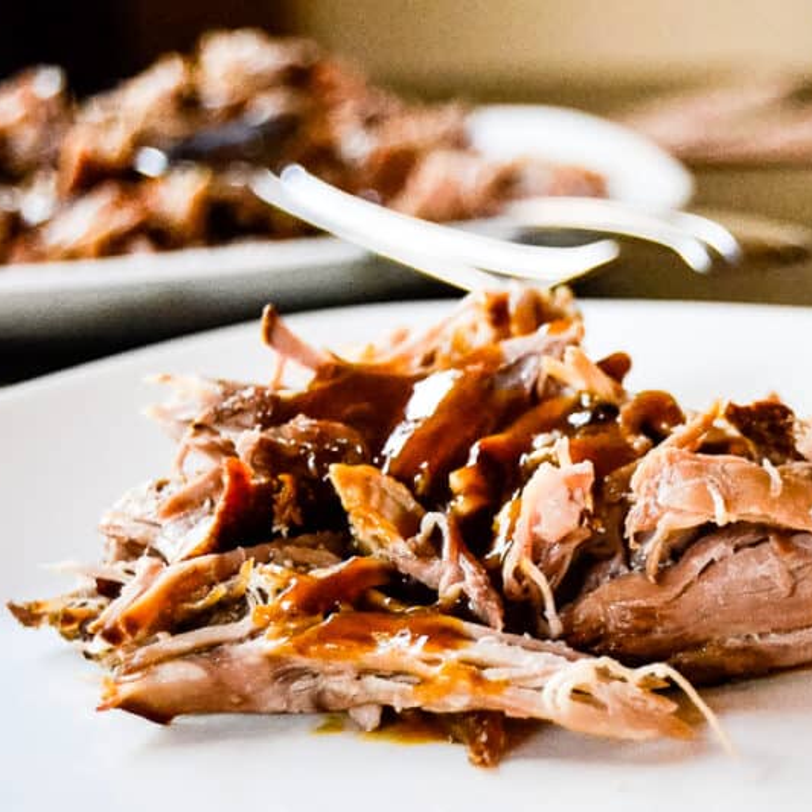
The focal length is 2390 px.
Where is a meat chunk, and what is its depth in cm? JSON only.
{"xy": [396, 675], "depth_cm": 33.1}
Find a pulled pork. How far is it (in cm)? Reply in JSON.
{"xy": [494, 540], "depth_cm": 34.0}
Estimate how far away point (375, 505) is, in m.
0.342
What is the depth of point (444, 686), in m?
0.327
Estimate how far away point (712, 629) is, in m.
0.338
